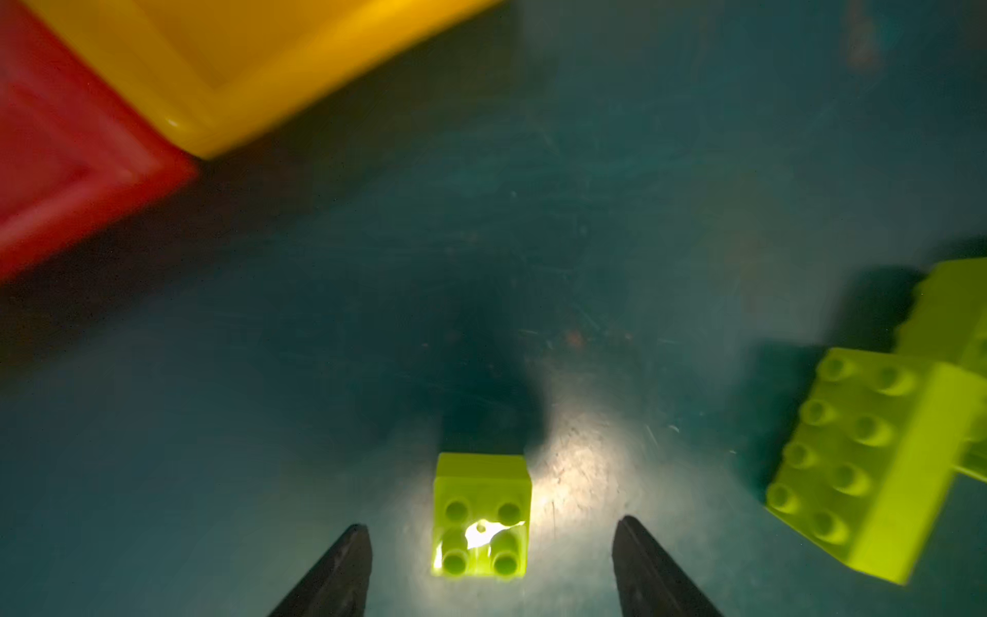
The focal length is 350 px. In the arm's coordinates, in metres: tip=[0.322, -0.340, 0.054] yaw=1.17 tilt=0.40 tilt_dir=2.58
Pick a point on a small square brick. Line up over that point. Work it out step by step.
Small square brick: pixel (481, 479)
Where the gripper would land: (488, 497)
Error right in the picture ≈ -0.002 m
Error up in the picture ≈ 0.004 m
Picture right, in the arm's axes = (cos(yaw), sin(yaw)) = (cos(1.17), sin(1.17)) = (0.390, 0.921)
Picture up, in the arm's axes = (-sin(yaw), cos(yaw)) = (-0.921, 0.390)
Move = error right × picture right + error up × picture up = -0.002 × (0.390, 0.921) + 0.004 × (-0.921, 0.390) = (-0.004, 0.000) m
New position = tip + move = (0.322, -0.340) + (-0.004, 0.000) = (0.318, -0.340) m
Distance to move = √((-0.004)² + 0.000²) = 0.004 m
Lined up before moving (within 0.02 m)? 0.004 < 0.02, so yes
